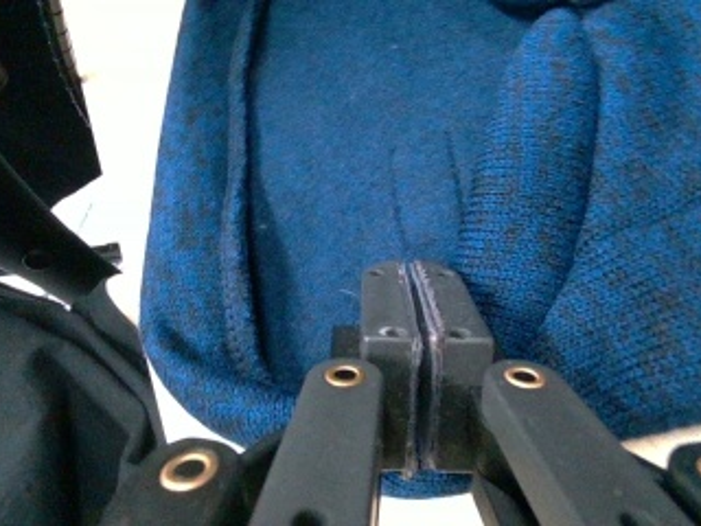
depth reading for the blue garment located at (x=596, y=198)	10.2 cm
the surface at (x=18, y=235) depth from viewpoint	41.5 cm
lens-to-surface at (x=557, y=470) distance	5.2 cm
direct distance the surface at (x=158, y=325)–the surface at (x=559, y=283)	11.2 cm
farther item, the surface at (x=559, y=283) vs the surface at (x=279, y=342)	the surface at (x=279, y=342)
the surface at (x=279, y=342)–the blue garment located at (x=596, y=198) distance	8.9 cm
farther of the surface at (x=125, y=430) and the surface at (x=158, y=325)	the surface at (x=125, y=430)
